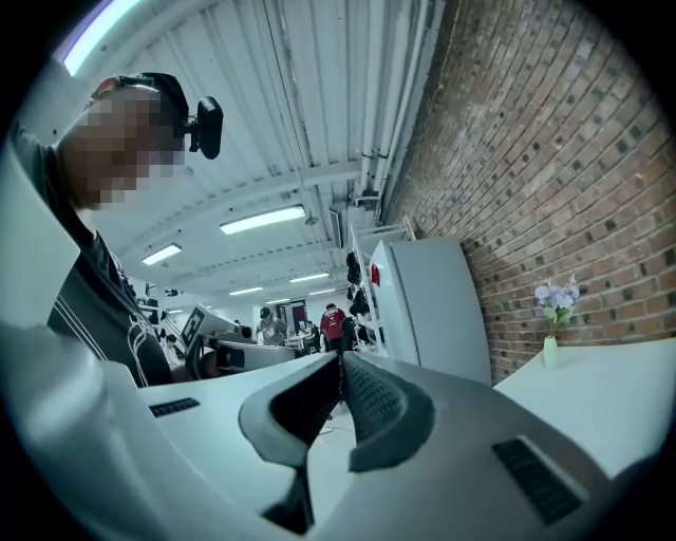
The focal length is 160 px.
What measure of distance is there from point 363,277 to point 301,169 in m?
1.635

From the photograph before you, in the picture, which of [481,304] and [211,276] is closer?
[481,304]

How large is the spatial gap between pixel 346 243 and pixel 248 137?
280.5cm

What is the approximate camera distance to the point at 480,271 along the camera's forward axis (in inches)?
34.64

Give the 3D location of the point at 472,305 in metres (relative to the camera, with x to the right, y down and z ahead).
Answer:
(0.854, 0.216, 0.837)

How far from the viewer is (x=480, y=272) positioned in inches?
34.69

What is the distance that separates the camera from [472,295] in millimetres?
855

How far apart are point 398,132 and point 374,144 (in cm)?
35.4

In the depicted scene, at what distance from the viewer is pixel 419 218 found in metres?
1.532

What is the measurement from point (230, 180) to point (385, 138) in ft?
6.564

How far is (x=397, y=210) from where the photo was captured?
6.673 ft

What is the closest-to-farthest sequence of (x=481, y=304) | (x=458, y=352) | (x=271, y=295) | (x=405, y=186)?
(x=458, y=352) → (x=481, y=304) → (x=405, y=186) → (x=271, y=295)

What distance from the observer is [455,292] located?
0.863 m

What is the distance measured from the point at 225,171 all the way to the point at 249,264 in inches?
96.88

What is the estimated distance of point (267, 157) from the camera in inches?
64.15

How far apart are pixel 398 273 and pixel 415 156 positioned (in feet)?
4.177

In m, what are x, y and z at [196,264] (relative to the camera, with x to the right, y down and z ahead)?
(-3.827, -0.203, 3.435)

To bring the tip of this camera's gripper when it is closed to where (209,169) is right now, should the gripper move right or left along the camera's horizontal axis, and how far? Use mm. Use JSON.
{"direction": "left", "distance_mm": 1664}

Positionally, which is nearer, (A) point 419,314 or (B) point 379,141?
(A) point 419,314

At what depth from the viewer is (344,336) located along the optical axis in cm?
186.8

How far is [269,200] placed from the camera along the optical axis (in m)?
2.248

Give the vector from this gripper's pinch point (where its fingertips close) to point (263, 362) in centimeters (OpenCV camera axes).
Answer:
(-8.0, 5.1, 5.2)

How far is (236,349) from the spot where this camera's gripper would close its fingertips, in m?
0.129

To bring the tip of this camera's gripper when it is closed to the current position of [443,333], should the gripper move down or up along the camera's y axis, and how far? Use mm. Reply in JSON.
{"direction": "down", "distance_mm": 302}

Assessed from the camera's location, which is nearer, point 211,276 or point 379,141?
point 379,141

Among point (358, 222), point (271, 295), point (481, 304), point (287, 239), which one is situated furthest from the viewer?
point (271, 295)

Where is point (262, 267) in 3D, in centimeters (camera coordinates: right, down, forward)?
(-196.8, -11.2, 383.3)
